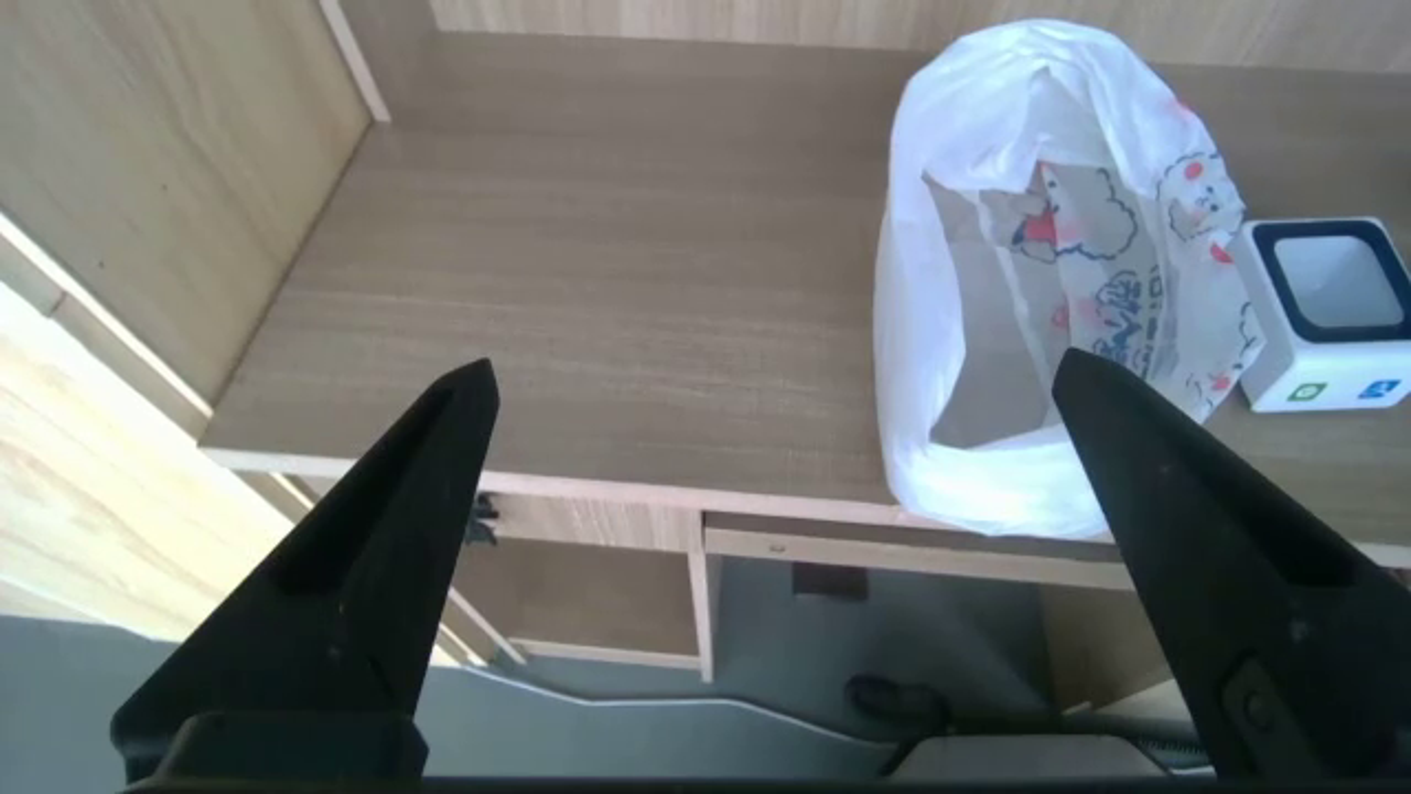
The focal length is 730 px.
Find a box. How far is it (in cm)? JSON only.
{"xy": [1319, 265], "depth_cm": 45.0}
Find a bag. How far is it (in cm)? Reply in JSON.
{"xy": [1065, 208], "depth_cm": 53.9}
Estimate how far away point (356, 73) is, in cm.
58.6
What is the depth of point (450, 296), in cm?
52.0
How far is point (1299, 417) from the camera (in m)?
0.462
